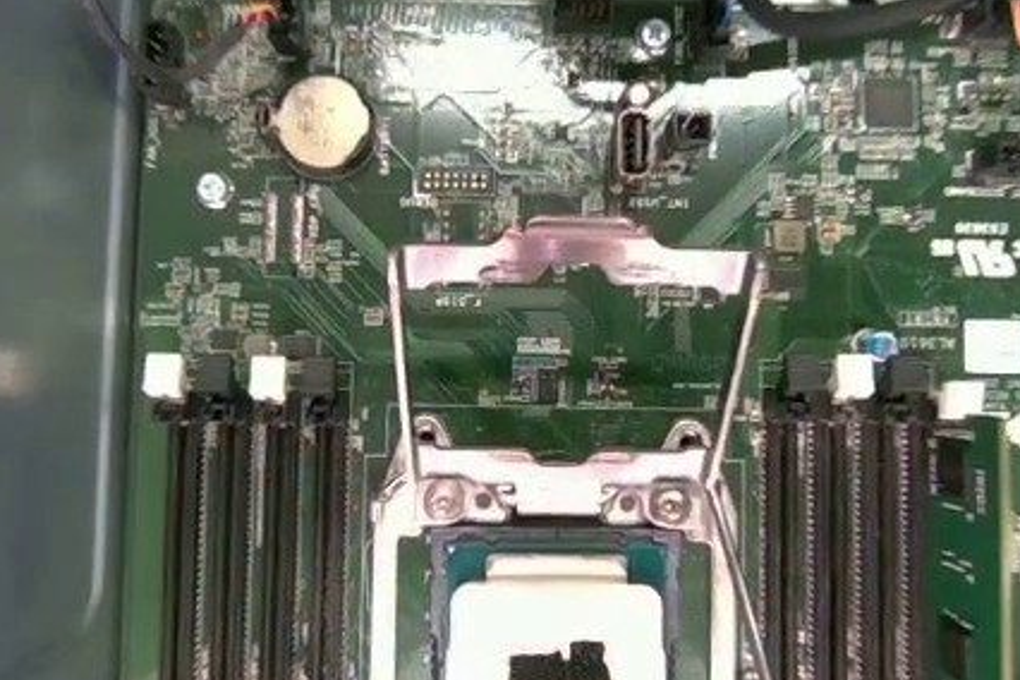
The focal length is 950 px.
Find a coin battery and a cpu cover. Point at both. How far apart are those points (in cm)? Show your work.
Coin battery: at (324, 125), depth: about 20.0 cm
Cpu cover: at (573, 264), depth: about 19.6 cm
Difference in the image plane: about 6.0 cm
Depth difference = 20.0 - 19.6 = 0.4 cm
Straight-line distance = sqrt(difference in the image plane^2 + depth difference^2) = sqrt(6.0^2 + 0.4^2) = 6.0 cm
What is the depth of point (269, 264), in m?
0.204
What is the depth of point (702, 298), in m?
0.199
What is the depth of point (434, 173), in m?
0.205
